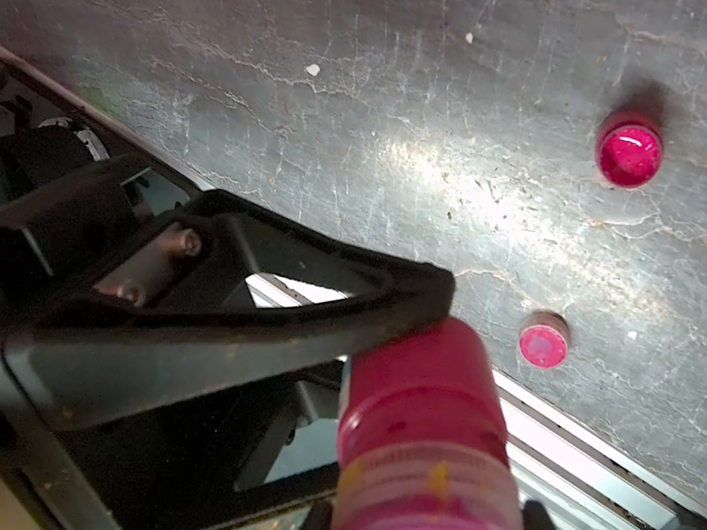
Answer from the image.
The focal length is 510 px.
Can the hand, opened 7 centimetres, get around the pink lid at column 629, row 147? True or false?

True

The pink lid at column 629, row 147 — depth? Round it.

25 centimetres

